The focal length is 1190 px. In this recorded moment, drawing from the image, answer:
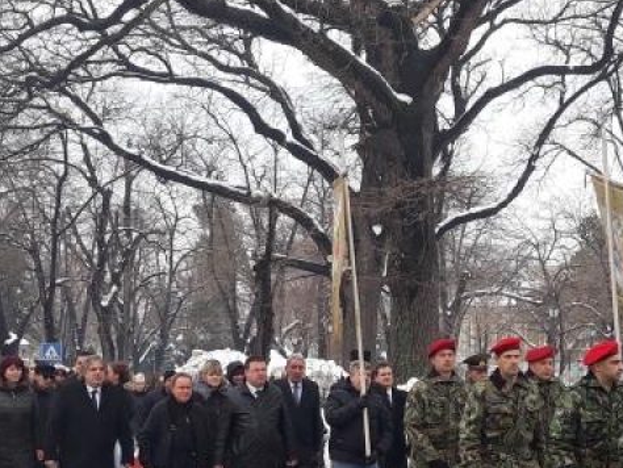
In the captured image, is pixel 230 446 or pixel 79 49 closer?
pixel 230 446

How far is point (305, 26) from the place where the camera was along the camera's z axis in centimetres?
1974

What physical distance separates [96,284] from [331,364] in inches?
331

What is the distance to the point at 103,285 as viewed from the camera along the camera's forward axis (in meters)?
46.3

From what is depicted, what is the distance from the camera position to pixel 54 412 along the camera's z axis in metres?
10.8

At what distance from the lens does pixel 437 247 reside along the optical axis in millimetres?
22462

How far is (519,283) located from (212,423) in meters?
52.9

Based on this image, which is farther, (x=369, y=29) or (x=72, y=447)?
(x=369, y=29)

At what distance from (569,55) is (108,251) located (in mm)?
24531

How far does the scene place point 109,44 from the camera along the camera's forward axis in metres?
21.6

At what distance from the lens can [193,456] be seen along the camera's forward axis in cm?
1131

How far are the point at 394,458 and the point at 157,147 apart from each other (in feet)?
74.3

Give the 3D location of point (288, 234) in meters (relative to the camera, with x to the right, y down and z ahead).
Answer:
(-1.01, 0.03, 52.52)

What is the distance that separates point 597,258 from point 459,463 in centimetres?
3312

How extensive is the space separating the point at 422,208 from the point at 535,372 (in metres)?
12.3

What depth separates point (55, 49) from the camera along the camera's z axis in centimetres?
2285

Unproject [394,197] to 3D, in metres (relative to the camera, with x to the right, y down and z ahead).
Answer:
(1.42, -0.61, 20.16)

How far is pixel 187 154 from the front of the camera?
40757 millimetres

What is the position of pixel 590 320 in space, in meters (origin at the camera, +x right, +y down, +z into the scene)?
(13.07, 4.02, 55.02)

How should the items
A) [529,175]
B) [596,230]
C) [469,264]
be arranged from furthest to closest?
[469,264], [596,230], [529,175]

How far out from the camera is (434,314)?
70.9 ft

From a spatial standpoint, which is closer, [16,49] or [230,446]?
[230,446]

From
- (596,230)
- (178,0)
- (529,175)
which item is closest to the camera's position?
(178,0)
